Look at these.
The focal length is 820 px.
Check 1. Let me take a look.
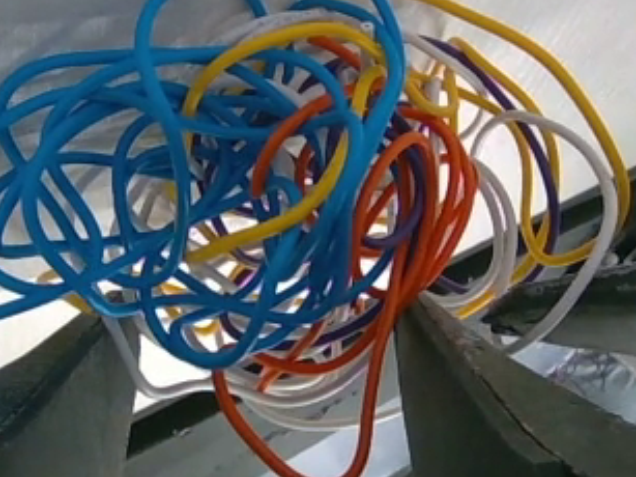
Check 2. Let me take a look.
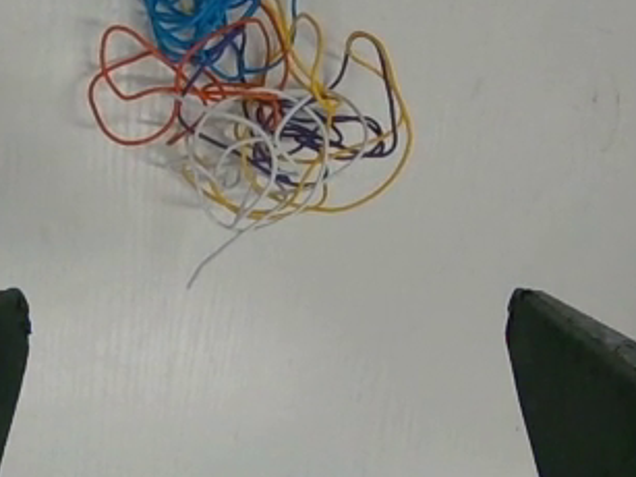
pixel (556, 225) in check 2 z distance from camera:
46 centimeters
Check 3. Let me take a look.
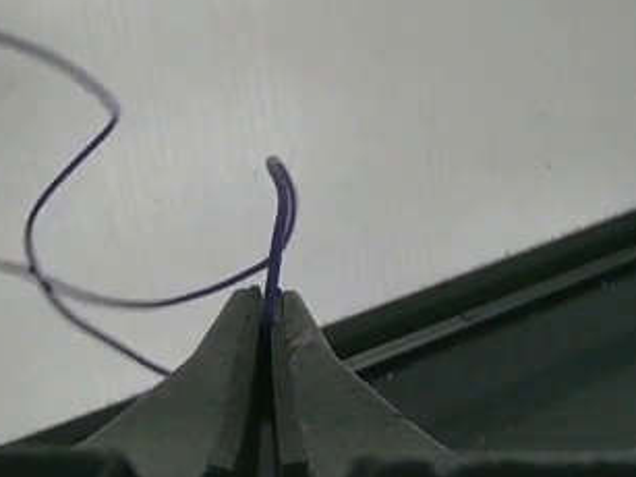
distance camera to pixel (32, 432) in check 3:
32 centimeters
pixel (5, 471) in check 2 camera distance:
35 centimeters
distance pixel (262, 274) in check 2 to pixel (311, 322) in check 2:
4 centimeters
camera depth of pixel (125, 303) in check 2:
36 centimeters
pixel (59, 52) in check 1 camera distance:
11 centimeters
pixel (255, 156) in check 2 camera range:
35 centimeters
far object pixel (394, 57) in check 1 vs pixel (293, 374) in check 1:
pixel (293, 374) in check 1
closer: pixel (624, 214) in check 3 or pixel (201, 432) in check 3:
pixel (201, 432) in check 3
